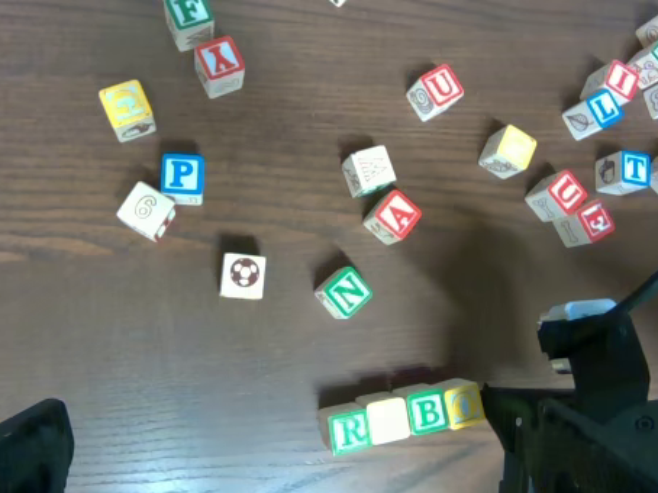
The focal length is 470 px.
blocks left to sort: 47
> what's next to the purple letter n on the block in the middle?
the n is green, not purple.
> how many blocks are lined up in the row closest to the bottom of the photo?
there are four blocks in that row.
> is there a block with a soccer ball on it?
yes, there's a white block showing a soccer ball.
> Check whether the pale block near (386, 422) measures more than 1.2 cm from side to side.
yes
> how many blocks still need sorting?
47 blocks
